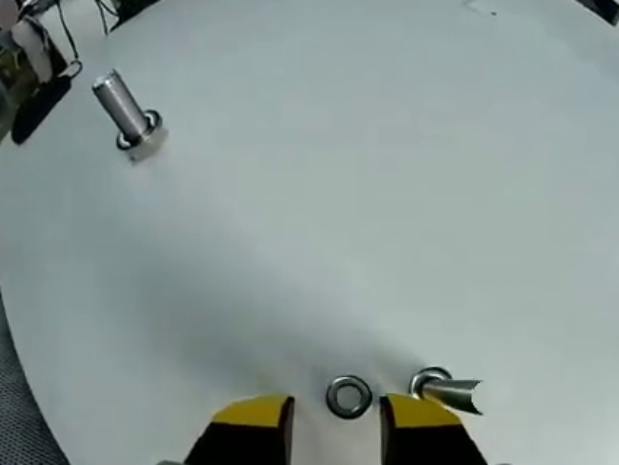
Between the surface at 191,268 and the surface at 232,91, the one that comes first in depth is the surface at 191,268.
Of the two, the surface at 292,3 and the surface at 488,296, the farther is the surface at 292,3.
From the surface at 191,268 to the surface at 174,271 it is one centimetre.
In camera coordinates, the surface at 174,271 has a depth of fifteen centimetres.
The depth at the surface at 189,231 is sixteen centimetres.
The estimated depth of the surface at 446,294 from the camera is thirteen centimetres.
Taking depth into account, the surface at 292,3 and the surface at 232,91 are eighteen centimetres apart.
